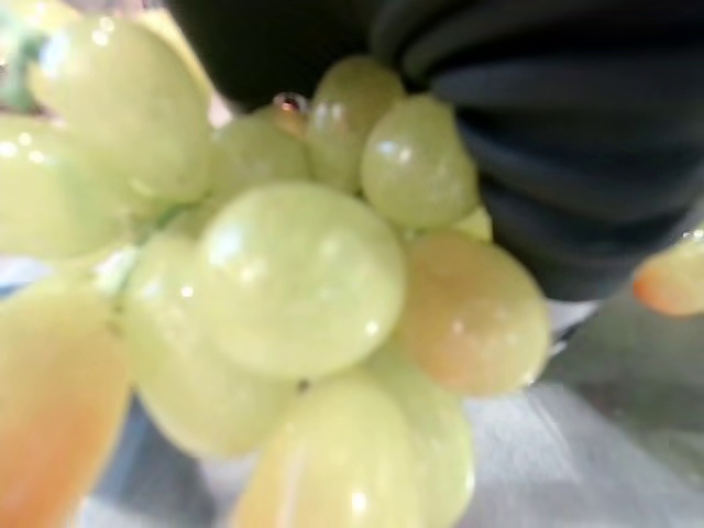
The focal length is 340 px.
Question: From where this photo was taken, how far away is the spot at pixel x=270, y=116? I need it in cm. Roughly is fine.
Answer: Estimated at 9 cm.

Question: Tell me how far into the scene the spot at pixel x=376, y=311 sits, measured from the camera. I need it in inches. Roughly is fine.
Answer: It's 3 in away.

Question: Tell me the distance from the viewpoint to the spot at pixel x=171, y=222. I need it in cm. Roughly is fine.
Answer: I'd say 9 cm.

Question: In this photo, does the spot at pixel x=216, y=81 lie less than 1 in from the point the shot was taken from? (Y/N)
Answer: N

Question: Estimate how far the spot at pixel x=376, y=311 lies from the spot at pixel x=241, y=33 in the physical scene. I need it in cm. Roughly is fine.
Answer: Approximately 7 cm.

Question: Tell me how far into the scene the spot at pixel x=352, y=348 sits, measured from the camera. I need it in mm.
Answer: Approximately 70 mm.

